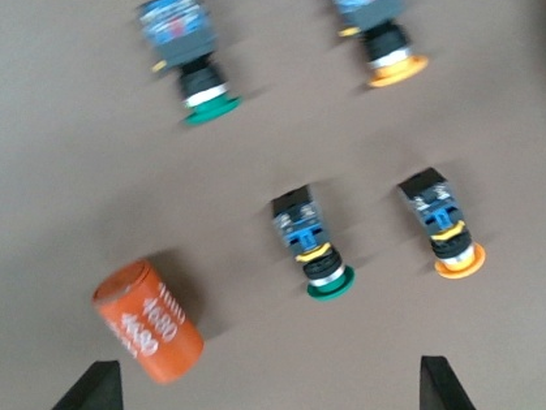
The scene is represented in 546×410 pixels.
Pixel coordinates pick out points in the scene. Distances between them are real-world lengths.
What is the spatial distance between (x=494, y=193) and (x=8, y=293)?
37.5 cm

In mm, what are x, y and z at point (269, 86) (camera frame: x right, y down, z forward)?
(-2, -81, 343)

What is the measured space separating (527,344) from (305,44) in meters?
0.327

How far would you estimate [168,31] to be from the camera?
0.978ft

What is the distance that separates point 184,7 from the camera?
11.64 inches

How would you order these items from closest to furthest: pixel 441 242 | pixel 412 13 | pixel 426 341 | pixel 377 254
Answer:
pixel 412 13
pixel 441 242
pixel 377 254
pixel 426 341

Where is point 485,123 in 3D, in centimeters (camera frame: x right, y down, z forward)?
(15.7, -6.1, 36.1)

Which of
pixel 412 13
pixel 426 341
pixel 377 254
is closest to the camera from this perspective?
pixel 412 13

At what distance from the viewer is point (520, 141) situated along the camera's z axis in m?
0.367

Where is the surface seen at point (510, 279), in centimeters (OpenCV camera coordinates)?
(19.9, 6.2, 41.3)

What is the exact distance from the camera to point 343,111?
35.2 cm

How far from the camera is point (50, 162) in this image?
0.352m

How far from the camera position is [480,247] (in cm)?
37.8

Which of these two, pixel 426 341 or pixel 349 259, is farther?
pixel 426 341

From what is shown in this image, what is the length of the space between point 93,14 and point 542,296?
41.1 centimetres

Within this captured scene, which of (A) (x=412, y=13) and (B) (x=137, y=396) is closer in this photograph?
(A) (x=412, y=13)

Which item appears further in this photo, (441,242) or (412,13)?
(441,242)

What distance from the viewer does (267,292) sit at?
40.3 centimetres

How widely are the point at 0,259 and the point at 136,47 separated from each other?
0.184m

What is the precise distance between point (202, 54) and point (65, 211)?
6.07 inches

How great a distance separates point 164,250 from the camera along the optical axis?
384mm

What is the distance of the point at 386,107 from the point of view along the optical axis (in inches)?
13.88

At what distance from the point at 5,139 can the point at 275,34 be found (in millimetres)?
193
